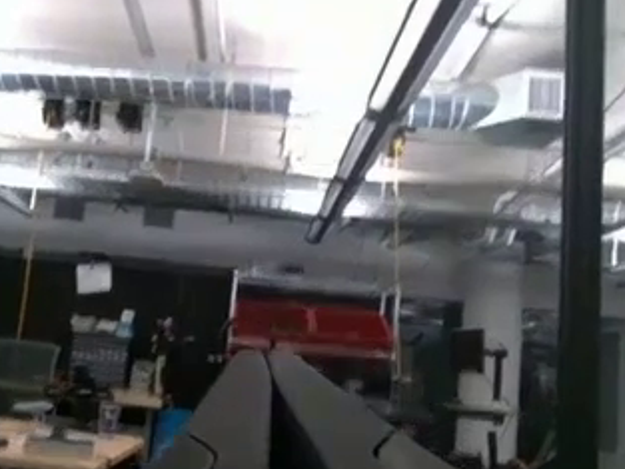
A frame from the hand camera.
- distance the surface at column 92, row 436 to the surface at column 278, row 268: 2.936m
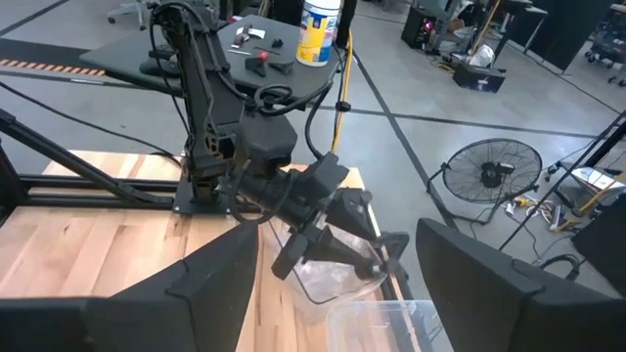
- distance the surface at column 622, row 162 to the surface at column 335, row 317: 3.842m
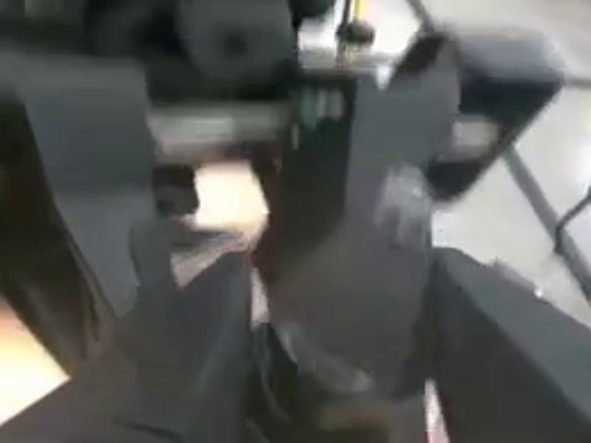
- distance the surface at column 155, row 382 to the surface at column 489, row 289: 0.044m
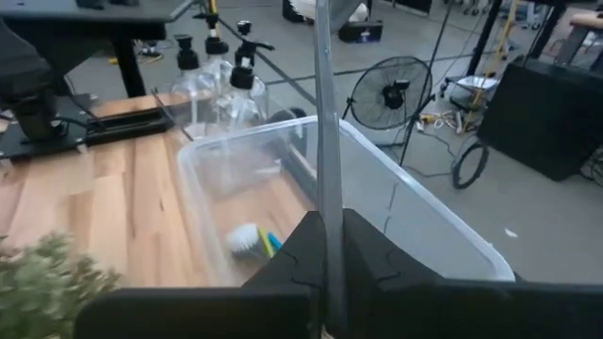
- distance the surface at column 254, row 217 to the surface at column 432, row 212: 0.249m
